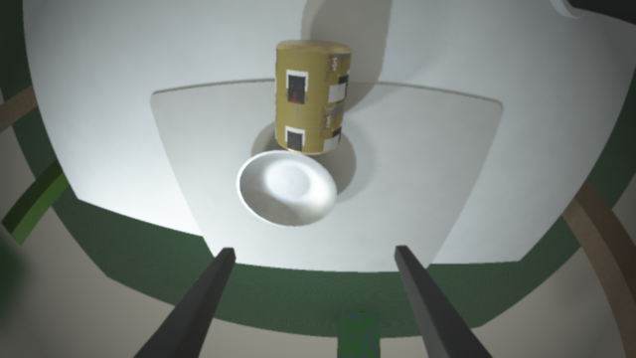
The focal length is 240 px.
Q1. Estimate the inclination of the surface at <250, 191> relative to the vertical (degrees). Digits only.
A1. 46

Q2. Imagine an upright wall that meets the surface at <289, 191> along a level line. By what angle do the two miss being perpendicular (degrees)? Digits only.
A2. 0

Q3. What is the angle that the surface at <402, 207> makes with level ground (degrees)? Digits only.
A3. 0

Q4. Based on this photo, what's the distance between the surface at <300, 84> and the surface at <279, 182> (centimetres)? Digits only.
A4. 19

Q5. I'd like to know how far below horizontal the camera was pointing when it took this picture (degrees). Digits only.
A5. 52

